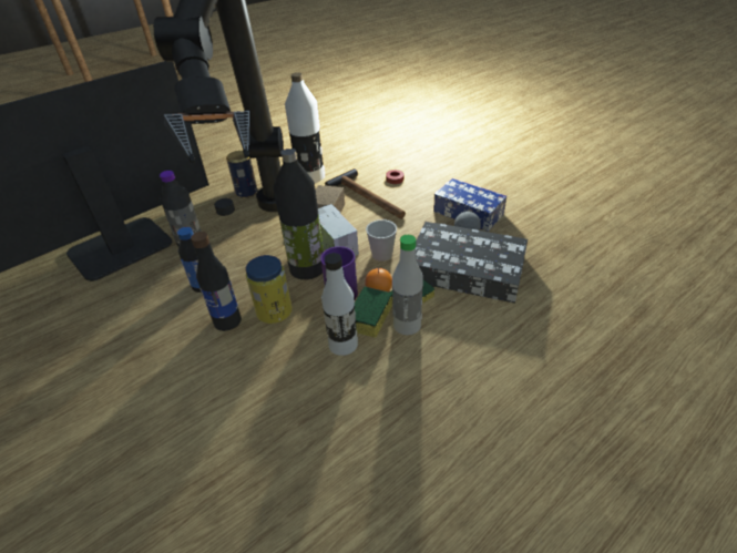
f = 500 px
Operator: Would you say the bottle located at (215,285) is behind the point at (497,500), depth-wise, from the camera's view?
Robot: yes
Operator: closest to cam between the point at (441,225) and the point at (222,283)?
Robot: the point at (222,283)
Operator: The point at (485,215) closer than 1000 millimeters to the lens?
Robot: no
Operator: Which is further into the scene, the point at (206,50) or the point at (546,33)?
Robot: the point at (546,33)
Operator: Could you check if the point at (218,53) is closer to the camera than 5000 millimeters?
Robot: yes
